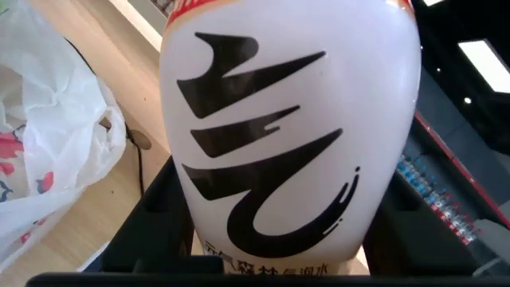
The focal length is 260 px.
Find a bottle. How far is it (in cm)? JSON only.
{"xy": [289, 72], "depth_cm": 5.3}
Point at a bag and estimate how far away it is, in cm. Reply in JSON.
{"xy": [60, 151], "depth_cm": 28.8}
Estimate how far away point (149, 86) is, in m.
0.477
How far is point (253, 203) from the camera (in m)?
0.067
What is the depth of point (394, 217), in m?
0.076
